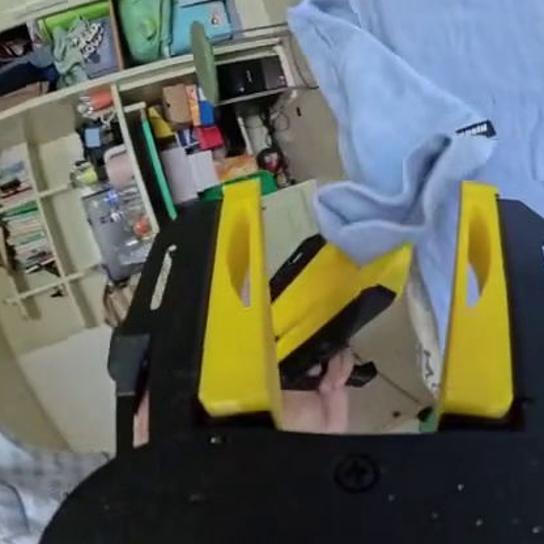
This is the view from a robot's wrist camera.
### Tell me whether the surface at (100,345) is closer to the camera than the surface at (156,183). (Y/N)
N

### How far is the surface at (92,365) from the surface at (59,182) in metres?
around 1.32 m

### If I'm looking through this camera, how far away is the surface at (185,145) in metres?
around 2.42 m

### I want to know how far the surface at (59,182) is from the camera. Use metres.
around 2.53 m

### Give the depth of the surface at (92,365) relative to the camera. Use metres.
around 2.66 m

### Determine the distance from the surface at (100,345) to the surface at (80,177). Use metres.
around 1.18 m

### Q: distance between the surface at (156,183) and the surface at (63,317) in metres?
around 1.25 m

